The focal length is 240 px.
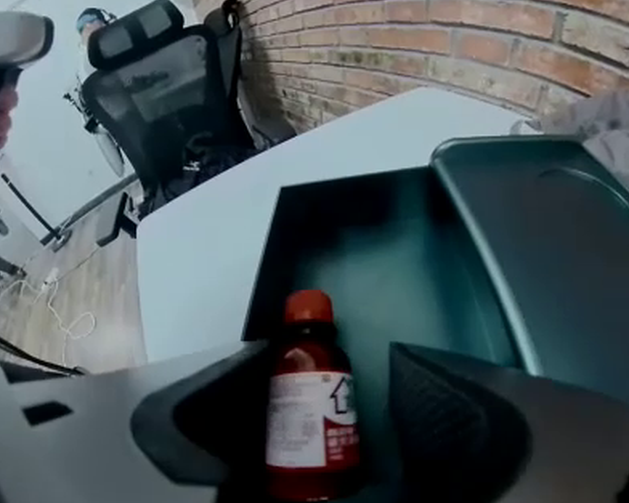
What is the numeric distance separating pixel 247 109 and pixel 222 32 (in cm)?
70.4

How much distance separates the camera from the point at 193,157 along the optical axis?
0.816 m

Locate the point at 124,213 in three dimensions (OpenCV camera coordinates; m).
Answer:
(-0.552, -0.097, 0.604)

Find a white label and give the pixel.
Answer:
(294,412)

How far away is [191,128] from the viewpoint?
790 millimetres

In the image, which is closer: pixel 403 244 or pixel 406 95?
pixel 403 244

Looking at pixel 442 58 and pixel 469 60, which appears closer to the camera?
pixel 469 60

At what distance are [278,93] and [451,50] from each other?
3.152 feet

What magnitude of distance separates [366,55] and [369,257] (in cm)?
60.9

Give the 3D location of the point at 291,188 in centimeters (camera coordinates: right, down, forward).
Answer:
(-1.8, -4.7, 17.7)

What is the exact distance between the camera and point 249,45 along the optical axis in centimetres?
101.1

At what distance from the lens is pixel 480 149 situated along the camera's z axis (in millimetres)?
135

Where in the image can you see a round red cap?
(308, 306)

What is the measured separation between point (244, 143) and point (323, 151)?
743 mm

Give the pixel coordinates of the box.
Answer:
[369, 241]

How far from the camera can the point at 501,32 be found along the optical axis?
0.773ft

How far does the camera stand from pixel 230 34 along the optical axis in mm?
841

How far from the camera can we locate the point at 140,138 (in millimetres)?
724

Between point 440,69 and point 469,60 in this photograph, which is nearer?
point 469,60

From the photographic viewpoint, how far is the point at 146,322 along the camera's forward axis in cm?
20.0
